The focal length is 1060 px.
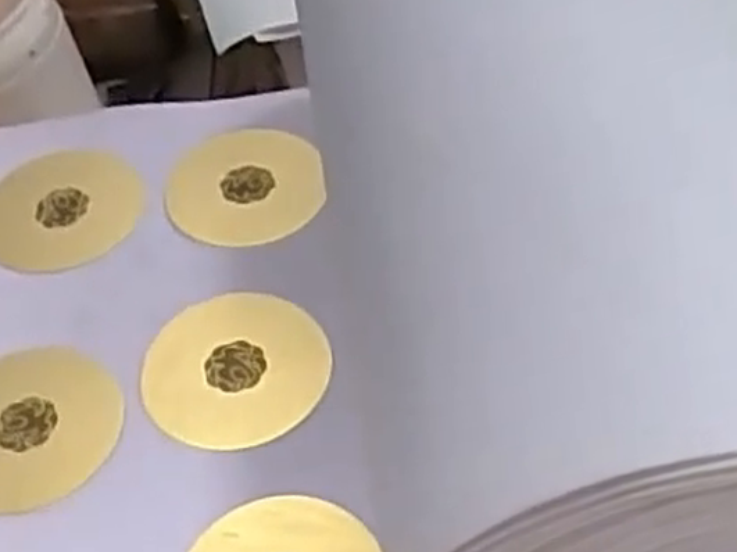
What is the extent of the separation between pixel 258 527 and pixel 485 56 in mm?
212

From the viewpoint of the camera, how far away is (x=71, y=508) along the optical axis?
31.7cm

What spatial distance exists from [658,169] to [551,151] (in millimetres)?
49

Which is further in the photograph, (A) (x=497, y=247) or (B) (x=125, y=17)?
(B) (x=125, y=17)

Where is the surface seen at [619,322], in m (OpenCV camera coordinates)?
(0.120, 0.022, 0.500)

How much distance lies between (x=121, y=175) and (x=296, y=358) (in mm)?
113

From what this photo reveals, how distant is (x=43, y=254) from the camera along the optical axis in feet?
1.257

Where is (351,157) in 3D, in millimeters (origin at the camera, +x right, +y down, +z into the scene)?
(-7, -52, 464)

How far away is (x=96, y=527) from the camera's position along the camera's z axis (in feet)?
1.033

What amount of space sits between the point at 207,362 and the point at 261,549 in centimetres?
6.9

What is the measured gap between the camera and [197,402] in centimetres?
33.8

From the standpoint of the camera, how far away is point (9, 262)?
381 millimetres

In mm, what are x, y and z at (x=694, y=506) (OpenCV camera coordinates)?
(66, 47, 210)

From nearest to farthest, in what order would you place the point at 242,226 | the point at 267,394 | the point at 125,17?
the point at 267,394, the point at 242,226, the point at 125,17

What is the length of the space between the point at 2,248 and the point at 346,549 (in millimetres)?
175

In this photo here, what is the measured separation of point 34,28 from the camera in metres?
0.515

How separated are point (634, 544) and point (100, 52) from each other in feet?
1.702

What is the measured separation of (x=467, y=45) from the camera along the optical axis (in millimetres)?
421

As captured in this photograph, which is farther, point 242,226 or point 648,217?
point 648,217

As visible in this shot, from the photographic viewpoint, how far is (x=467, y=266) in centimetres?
49.6

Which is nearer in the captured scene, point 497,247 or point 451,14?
point 451,14

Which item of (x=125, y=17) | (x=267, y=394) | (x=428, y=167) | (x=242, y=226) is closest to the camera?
(x=267, y=394)

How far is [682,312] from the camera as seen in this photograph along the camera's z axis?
0.495 metres
